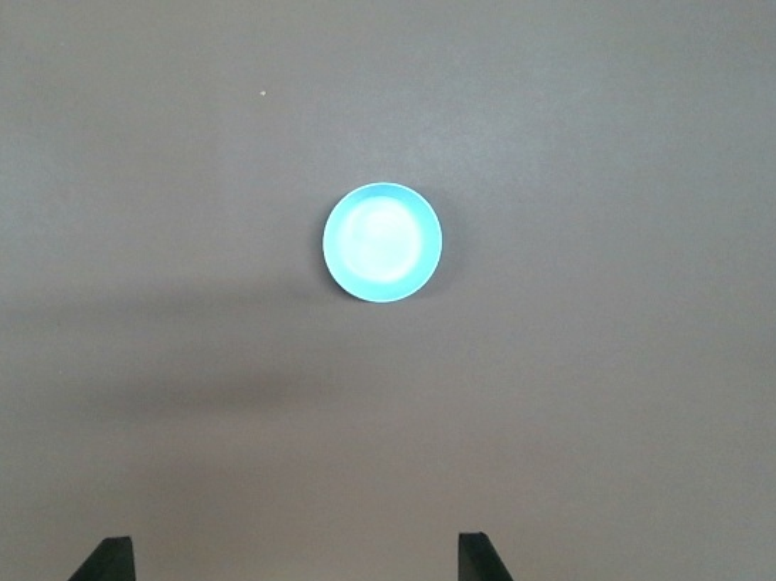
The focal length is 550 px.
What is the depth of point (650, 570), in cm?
67.8
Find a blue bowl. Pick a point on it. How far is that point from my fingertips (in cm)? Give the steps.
Where the fingertips would meet: at (297, 543), depth: about 16.4 cm
Blue bowl: at (381, 235), depth: about 59.0 cm
Forward = object depth - fingertip depth = 59.0 - 16.4 = 42.6 cm
Right of the fingertips: about 6.3 cm
Down from the fingertips: about -17.6 cm
Total distance = sqrt(forward^2 + right^2 + down^2) = sqrt(42.6^2 + 6.3^2 + (-17.6)^2) = 46.5 cm
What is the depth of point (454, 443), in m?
0.646
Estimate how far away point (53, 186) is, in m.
0.590
